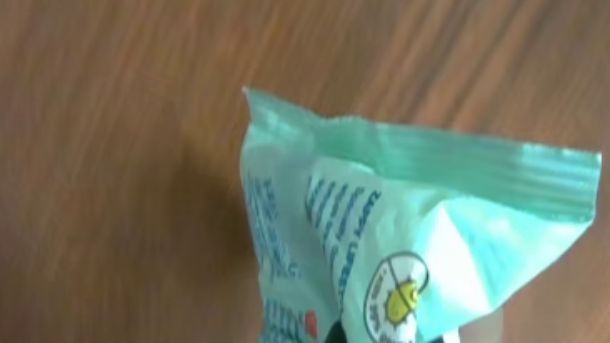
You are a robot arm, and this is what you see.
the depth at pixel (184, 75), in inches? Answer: 6.9 in or so.
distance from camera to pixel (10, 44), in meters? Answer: Looks like 0.181 m.
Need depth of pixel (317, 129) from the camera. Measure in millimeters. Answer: Estimated at 109 mm.
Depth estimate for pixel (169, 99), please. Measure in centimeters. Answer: The depth is 17.7 cm.
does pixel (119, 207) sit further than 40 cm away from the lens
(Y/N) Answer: N
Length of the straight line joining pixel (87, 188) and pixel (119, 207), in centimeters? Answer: It's about 1.2 cm.
